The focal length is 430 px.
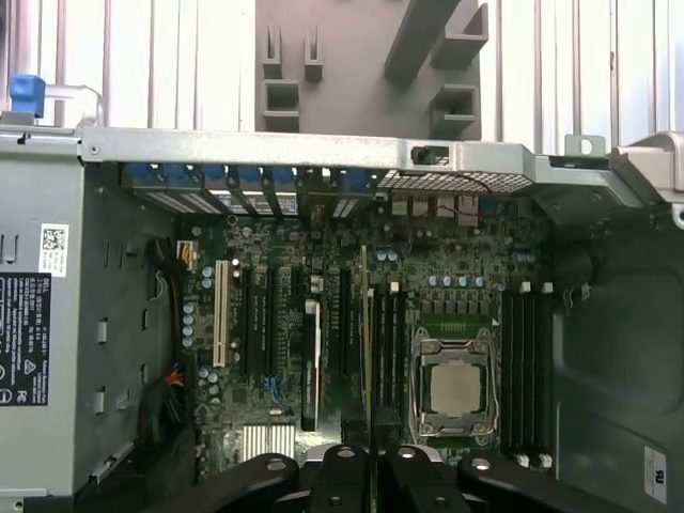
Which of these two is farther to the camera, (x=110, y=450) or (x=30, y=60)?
(x=30, y=60)

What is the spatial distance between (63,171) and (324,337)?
0.224 metres

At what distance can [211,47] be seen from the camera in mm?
379

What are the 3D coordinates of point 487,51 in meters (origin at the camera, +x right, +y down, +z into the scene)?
(0.141, -0.201, 0.401)

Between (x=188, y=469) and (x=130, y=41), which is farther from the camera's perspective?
(x=130, y=41)

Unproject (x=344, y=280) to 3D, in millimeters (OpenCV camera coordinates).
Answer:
(4, 15, 355)

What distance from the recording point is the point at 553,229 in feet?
1.236

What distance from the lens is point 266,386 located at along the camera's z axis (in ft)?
1.163

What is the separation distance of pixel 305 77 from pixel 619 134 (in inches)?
12.10

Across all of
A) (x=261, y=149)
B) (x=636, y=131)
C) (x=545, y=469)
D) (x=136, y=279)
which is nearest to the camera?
(x=261, y=149)

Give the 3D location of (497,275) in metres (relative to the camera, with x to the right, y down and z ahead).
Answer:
(0.139, 0.011, 0.374)

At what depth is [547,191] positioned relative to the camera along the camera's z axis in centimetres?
30.7

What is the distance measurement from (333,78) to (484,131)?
0.149 m

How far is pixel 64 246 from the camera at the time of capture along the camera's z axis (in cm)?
20.6

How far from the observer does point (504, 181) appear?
0.805 ft

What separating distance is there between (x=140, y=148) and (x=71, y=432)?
0.143 metres

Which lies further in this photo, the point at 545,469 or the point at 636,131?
the point at 636,131

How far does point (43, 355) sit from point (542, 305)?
1.199 ft

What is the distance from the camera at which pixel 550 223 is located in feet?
1.251

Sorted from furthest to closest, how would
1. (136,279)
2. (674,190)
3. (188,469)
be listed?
(188,469), (136,279), (674,190)

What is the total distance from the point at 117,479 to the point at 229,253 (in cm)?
18.1

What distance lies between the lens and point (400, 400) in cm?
36.1

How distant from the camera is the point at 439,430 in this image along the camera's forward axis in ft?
1.185
